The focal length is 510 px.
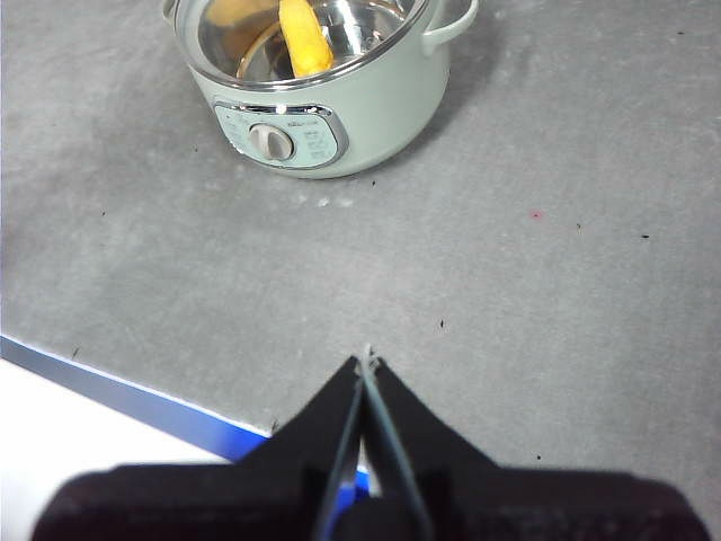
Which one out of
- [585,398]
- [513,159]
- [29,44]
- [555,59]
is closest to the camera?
[585,398]

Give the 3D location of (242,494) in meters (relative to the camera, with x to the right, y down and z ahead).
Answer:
(-0.013, 0.024, 0.054)

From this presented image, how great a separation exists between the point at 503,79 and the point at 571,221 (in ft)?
0.60

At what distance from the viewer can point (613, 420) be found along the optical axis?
0.37 m

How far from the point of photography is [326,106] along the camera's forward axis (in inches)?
16.17

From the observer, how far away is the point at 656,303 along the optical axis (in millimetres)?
402

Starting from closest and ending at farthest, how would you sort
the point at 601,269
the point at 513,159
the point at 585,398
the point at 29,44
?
the point at 585,398
the point at 601,269
the point at 513,159
the point at 29,44

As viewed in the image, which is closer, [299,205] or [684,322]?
[684,322]

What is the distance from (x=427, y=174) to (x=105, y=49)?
1.627 ft

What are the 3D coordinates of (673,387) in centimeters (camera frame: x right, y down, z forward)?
(22.2, 8.6, 37.3)

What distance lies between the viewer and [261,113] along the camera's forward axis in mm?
419

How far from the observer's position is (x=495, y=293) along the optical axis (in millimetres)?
432

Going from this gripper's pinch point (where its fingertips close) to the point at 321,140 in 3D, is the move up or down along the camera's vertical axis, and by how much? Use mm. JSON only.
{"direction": "up", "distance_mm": 136}

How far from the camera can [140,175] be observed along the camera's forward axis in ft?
1.88

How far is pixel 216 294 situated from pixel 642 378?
1.211ft

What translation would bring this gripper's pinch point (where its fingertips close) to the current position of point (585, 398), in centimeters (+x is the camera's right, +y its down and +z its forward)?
(16.1, 7.1, 24.7)

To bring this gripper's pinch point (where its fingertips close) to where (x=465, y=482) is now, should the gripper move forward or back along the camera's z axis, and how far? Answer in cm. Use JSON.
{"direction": "back", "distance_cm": 7.7}

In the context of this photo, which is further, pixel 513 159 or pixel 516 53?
pixel 516 53

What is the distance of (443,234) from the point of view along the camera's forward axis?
0.47 metres

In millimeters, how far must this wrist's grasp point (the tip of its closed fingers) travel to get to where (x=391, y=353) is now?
297

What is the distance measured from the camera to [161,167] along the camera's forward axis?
0.57 meters

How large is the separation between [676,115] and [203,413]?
504mm

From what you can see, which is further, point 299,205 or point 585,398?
point 299,205

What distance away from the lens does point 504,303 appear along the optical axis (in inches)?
16.78

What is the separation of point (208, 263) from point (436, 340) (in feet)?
0.78

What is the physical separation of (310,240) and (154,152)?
0.23 m

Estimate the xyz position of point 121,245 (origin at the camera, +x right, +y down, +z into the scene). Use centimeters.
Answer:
(-26.0, -2.5, 53.3)
